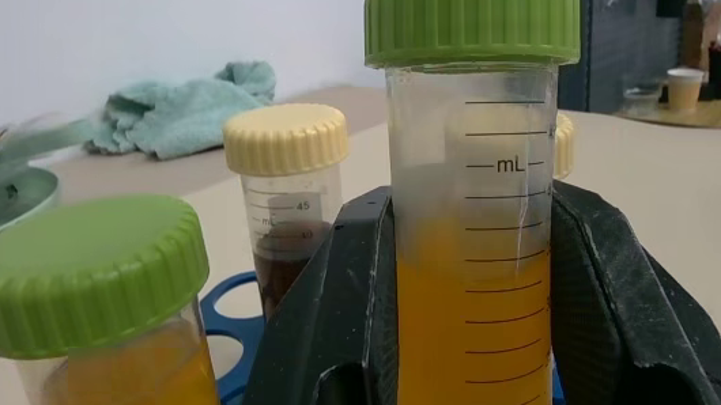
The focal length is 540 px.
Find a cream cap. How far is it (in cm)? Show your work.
Pixel: (282, 139)
Endpoints: (224, 146), (346, 133)
Span in the image = √((346 - 224)² + (146 - 133)²) = 123 px
Actual span ≈ 3.3 cm
Depth = focal length × actual span / span in the image = 540 × 3.3 / 123 = 14.5 cm
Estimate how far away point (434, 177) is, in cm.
8.0
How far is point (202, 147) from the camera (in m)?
0.512
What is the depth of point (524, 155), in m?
0.078
